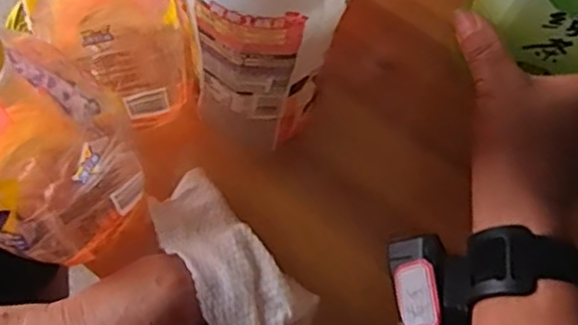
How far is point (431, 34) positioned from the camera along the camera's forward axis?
0.478 metres

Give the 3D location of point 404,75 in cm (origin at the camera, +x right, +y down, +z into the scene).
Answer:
(7.8, -6.0, 46.7)

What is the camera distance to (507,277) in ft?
1.045

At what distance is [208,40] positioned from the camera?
1.062 ft

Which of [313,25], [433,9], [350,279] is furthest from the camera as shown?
[433,9]

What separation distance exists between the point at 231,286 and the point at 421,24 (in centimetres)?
25.0

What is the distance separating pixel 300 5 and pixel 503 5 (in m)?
0.160

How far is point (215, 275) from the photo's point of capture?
33.2 centimetres

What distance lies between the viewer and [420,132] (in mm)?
465

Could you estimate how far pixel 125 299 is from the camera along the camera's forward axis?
32.4 centimetres

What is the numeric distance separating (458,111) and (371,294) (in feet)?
0.458

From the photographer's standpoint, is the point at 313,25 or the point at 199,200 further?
the point at 199,200

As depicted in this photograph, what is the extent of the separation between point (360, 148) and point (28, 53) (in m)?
0.224

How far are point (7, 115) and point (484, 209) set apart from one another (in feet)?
0.911

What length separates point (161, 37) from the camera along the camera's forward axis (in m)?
0.449

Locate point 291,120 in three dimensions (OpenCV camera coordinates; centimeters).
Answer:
(0.1, -2.5, 39.8)

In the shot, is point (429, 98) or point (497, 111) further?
point (429, 98)

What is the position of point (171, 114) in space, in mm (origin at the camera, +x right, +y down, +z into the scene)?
(-74, -30, 417)

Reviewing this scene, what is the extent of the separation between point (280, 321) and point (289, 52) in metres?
0.128

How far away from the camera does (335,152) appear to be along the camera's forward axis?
1.470 feet

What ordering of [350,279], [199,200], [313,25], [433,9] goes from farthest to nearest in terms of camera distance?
[433,9], [350,279], [199,200], [313,25]

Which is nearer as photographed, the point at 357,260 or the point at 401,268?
the point at 401,268

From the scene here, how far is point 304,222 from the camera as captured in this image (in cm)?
45.1
